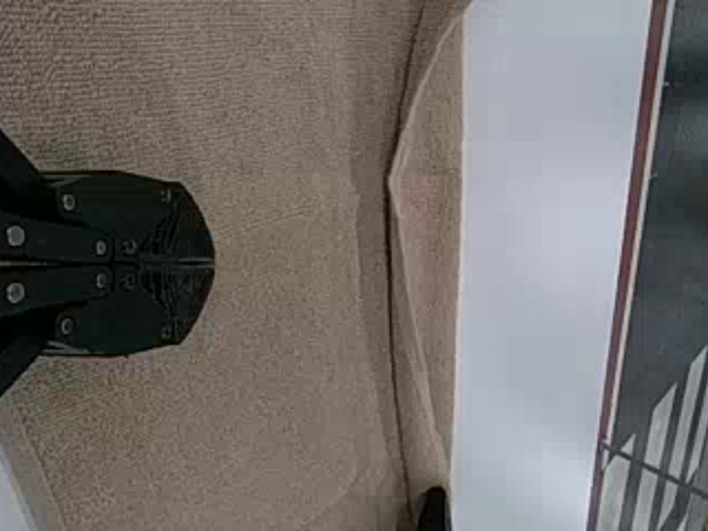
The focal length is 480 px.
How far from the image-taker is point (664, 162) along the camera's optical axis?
2882mm

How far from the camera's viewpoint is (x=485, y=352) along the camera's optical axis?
41.1cm

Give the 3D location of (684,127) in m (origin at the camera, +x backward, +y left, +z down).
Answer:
(-2.975, -2.137, -0.894)

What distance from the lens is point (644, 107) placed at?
8.174 ft

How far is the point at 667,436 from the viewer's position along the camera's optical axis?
4532 mm

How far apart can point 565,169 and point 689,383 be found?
5464 mm

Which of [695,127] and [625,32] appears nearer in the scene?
[625,32]

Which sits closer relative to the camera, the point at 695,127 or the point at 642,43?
the point at 642,43

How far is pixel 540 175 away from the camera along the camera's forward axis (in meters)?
0.402

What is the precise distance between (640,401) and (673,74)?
2476mm

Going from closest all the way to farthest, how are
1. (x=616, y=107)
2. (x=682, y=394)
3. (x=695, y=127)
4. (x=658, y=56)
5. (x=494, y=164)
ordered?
(x=494, y=164)
(x=616, y=107)
(x=658, y=56)
(x=695, y=127)
(x=682, y=394)

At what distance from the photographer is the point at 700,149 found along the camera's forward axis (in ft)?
10.839

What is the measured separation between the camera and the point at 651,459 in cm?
429.5

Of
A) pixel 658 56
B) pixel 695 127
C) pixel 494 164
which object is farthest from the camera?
pixel 695 127

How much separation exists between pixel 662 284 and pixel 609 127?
362.0 cm

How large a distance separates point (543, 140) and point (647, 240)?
313.8cm

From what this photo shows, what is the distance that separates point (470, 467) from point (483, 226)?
0.754 feet

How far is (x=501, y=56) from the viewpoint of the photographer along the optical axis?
1.096ft

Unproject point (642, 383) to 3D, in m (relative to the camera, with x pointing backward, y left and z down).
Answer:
(-3.651, -2.270, 0.932)

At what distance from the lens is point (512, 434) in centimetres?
47.9

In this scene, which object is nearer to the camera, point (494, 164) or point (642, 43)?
point (494, 164)

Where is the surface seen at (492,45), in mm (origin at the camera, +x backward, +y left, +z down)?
(-325, -96, -152)

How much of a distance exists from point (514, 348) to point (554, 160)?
174 mm
